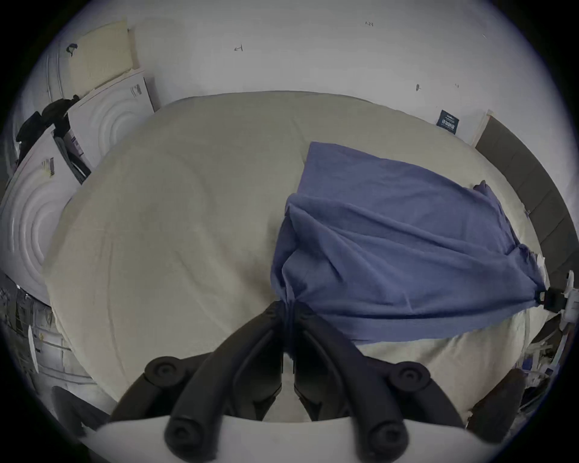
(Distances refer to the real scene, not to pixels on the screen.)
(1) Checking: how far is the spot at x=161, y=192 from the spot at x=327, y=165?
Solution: 29.2 centimetres
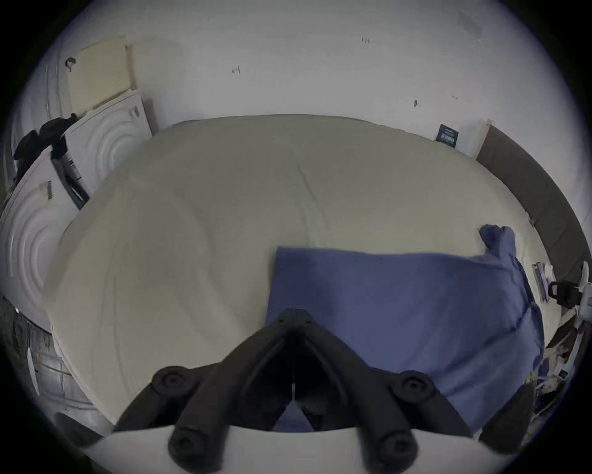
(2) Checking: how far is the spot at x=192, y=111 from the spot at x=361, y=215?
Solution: 113.9 centimetres
